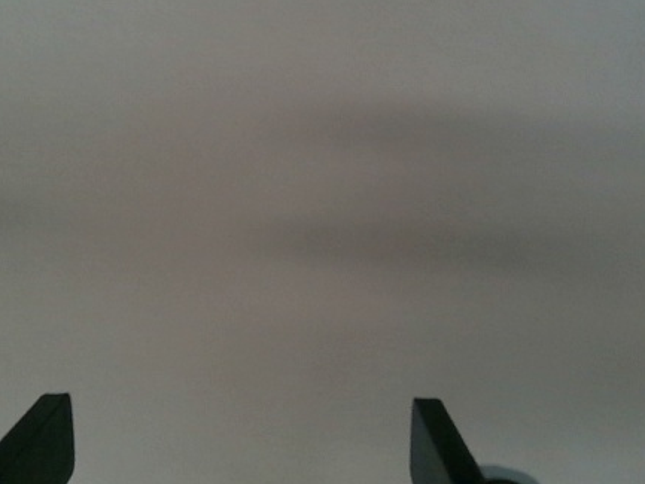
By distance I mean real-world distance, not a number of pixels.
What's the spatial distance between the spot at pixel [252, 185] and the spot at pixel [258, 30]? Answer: about 12.2 cm
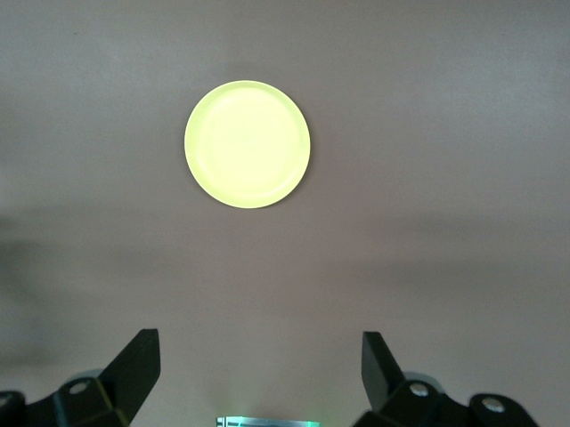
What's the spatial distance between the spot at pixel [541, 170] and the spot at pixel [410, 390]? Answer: about 54.7 cm
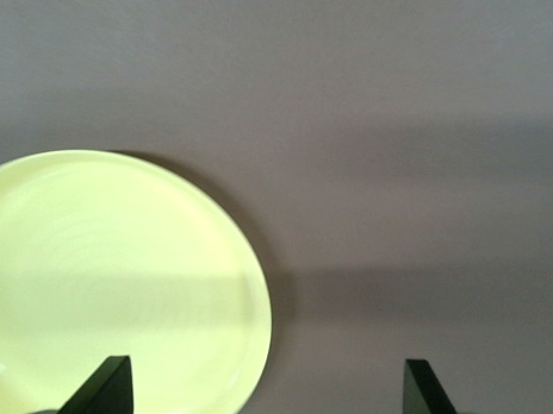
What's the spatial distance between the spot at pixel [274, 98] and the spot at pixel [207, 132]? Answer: about 3.8 cm
